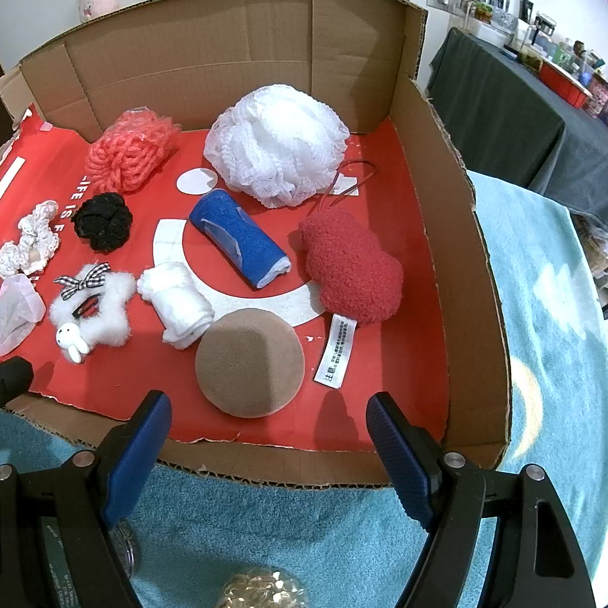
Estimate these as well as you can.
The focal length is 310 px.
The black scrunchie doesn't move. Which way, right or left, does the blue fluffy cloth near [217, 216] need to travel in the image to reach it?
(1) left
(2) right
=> (1)
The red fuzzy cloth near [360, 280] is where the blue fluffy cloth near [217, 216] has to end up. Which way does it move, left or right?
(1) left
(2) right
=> (2)
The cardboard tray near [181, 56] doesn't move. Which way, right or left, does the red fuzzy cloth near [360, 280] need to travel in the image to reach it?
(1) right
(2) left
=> (2)
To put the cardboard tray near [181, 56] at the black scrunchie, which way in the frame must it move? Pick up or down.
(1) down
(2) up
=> (1)
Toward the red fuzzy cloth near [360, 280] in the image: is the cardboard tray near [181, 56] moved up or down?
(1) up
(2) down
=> (2)
